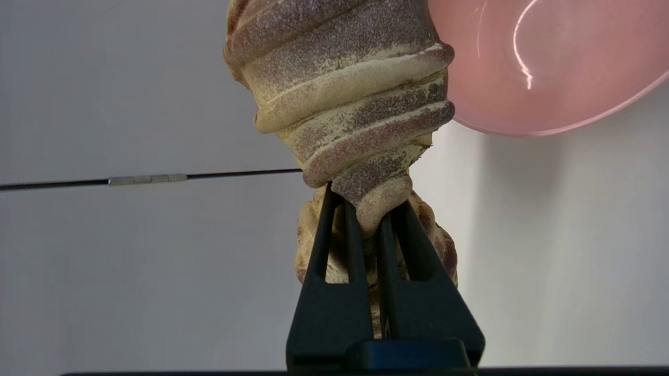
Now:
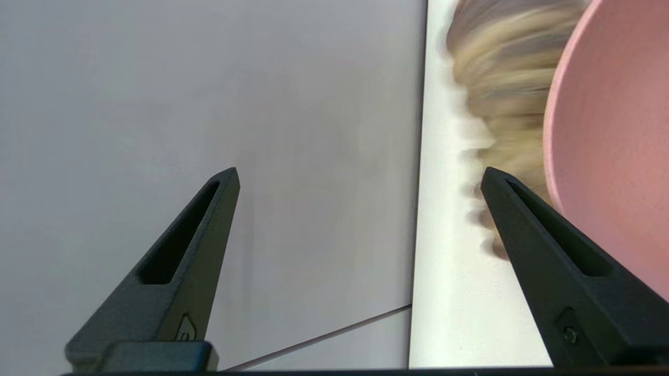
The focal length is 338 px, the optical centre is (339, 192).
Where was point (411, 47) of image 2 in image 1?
out of view
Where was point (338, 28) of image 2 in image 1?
out of view
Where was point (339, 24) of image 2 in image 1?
out of view
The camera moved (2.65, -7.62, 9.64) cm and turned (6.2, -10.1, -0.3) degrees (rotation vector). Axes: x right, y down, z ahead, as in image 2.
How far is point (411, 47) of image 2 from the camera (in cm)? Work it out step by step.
In image 1: out of view, so can't triangulate
Estimated depth ≈ 23.7 cm
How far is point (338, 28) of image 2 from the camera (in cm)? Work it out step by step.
In image 1: out of view, so can't triangulate
Estimated depth ≈ 19.3 cm
